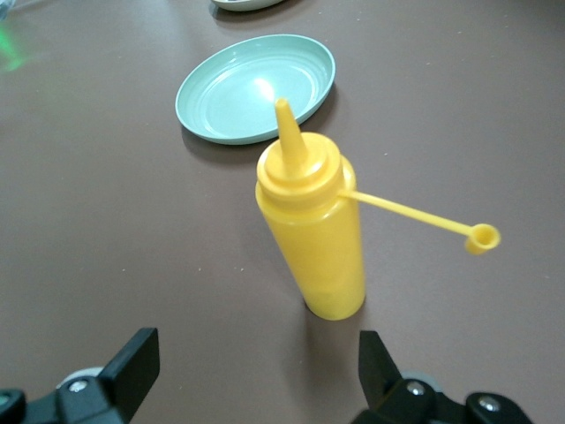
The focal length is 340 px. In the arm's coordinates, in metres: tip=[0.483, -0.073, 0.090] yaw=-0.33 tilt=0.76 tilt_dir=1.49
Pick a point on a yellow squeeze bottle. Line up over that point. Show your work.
Yellow squeeze bottle: at (305, 172)
Where the gripper would land: (298, 373)
Error right in the image ≈ 0.033 m
Error up in the image ≈ 0.048 m
Image right, in the arm's axes = (cos(yaw), sin(yaw)) = (cos(-0.33), sin(-0.33)) = (0.946, -0.324)
Image up, in the arm's axes = (-sin(yaw), cos(yaw)) = (0.324, 0.946)
Move = error right * image right + error up * image up = 0.033 * (0.946, -0.324) + 0.048 * (0.324, 0.946) = (0.047, 0.035) m
Goal = tip + move = (0.483, -0.073) + (0.047, 0.035) = (0.530, -0.038) m
Distance to move = sqrt(0.047^2 + 0.035^2) = 0.059 m
Lined up already (within 0.02 m)? 0.059 >= 0.02, so no
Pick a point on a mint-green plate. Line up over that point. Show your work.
Mint-green plate: at (224, 103)
Where the gripper would land: (298, 373)
Error right in the image ≈ -0.082 m
Error up in the image ≈ 0.314 m
Image right, in the arm's axes = (cos(yaw), sin(yaw)) = (cos(-0.33), sin(-0.33)) = (0.946, -0.324)
Image up, in the arm's axes = (-sin(yaw), cos(yaw)) = (0.324, 0.946)
Move = error right * image right + error up * image up = -0.082 * (0.946, -0.324) + 0.314 * (0.324, 0.946) = (0.024, 0.324) m
Goal = tip + move = (0.483, -0.073) + (0.024, 0.324) = (0.507, 0.251) m
Distance to move = sqrt(0.024^2 + 0.324^2) = 0.325 m
Lined up already (within 0.02 m)? 0.325 >= 0.02, so no
